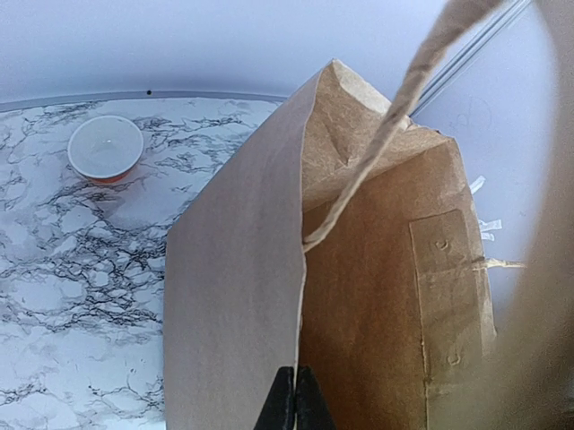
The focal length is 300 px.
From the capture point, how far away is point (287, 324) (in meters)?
0.10

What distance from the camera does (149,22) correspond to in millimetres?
401

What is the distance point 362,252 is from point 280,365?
0.16 metres

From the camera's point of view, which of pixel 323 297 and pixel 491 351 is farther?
pixel 323 297

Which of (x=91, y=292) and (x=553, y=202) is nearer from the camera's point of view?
(x=91, y=292)

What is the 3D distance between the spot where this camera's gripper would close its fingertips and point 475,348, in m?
0.13

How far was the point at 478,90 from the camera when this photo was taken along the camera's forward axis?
0.69 m

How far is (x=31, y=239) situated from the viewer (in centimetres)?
32.0

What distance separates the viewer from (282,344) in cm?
9.7

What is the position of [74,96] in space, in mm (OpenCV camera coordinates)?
(-419, -241, 447)

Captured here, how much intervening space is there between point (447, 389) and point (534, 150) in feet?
2.35

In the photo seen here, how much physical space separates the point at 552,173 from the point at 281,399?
811 mm

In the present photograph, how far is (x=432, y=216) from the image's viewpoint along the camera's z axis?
0.20 metres

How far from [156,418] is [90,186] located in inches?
13.60

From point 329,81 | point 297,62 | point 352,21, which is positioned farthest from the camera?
point 297,62

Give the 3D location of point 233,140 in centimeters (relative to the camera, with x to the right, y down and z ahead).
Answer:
(-11.0, -15.2, 54.9)

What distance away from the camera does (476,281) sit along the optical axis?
0.17 meters

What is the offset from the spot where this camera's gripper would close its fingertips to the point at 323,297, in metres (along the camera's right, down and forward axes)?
(0.027, 0.016, 0.174)

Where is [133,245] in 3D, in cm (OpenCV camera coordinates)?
(-22.6, 3.4, 38.9)

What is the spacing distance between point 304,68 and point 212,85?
211 millimetres

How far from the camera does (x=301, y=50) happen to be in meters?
0.58

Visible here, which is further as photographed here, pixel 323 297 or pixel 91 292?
pixel 91 292

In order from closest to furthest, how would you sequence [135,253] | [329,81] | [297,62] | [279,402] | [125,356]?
[279,402] < [329,81] < [125,356] < [135,253] < [297,62]

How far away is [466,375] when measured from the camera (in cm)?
15.4

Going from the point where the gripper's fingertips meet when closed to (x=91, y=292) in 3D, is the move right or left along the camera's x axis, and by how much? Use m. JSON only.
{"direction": "left", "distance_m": 0.269}

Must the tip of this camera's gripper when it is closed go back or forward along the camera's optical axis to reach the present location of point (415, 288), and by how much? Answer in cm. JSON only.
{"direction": "forward", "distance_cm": 10.2}

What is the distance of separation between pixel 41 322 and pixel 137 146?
0.29 m
